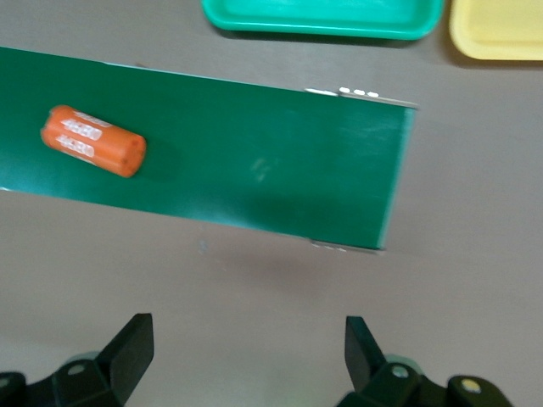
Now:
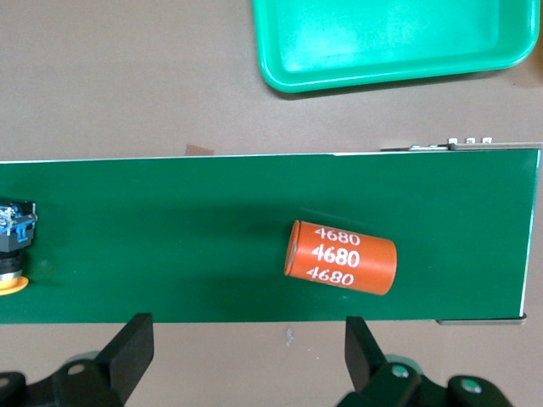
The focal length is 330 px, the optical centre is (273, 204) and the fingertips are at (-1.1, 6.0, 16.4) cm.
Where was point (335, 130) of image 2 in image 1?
[263, 71]
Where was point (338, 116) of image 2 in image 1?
[267, 59]
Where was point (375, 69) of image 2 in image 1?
[302, 22]
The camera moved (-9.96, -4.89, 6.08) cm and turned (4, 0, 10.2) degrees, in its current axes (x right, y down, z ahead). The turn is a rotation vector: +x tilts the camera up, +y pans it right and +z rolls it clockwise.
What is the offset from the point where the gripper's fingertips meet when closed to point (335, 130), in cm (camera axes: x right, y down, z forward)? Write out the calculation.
Same point in image 1: (263, 71)
Lens distortion: small
Corrected for the turn = (263, 71) rotated by (-4, 0, -10.2) degrees = (242, 101)
Shift in x = 242 − 335 = -93 px
Pixels from centre = 242 − 273 = -31 px
Depth = (focal length × move right − pixels from centre × move ahead) ÷ shift = (330 × (-9.96) − (-31) × 6.08) ÷ (-93) = (-3286.8 − (-188.48)) ÷ (-93) = -3098.32 ÷ (-93) = 33.3 cm
Right of the camera = (x − centre x) × depth ÷ focal length = (335 − 273) × 33.3 ÷ 330 = 6.3 cm
Down from the camera = (y − centre y) × depth ÷ focal length = (130 − 204) × 33.3 ÷ 330 = -7.5 cm
Offset = (right, down, depth) − fingertips = (6.3, -7.5, 33.3) − (-1.1, 6.0, 16.4) = (7.4, -13.5, 16.9) cm
Between the fingers? no
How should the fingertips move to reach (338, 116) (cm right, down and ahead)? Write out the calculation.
Same point in image 1: (267, 59)
Lens distortion: small
Corrected for the turn = (267, 59) rotated by (-4, 0, -10.2) degrees = (244, 89)
Shift in x = 244 − 338 = -94 px
Pixels from centre = 244 − 273 = -29 px
Depth = (focal length × move right − pixels from centre × move ahead) ÷ shift = (330 × (-9.96) − (-29) × 6.08) ÷ (-94) = (-3286.8 − (-176.32)) ÷ (-94) = -3110.48 ÷ (-94) = 33.1 cm
Right of the camera = (x − centre x) × depth ÷ focal length = (338 − 273) × 33.1 ÷ 330 = 6.5 cm
Down from the camera = (y − centre y) × depth ÷ focal length = (116 − 204) × 33.1 ÷ 330 = -8.8 cm
Offset = (right, down, depth) − fingertips = (6.5, -8.8, 33.1) − (-1.1, 6.0, 16.4) = (7.6, -14.8, 16.7) cm
Between the fingers? no
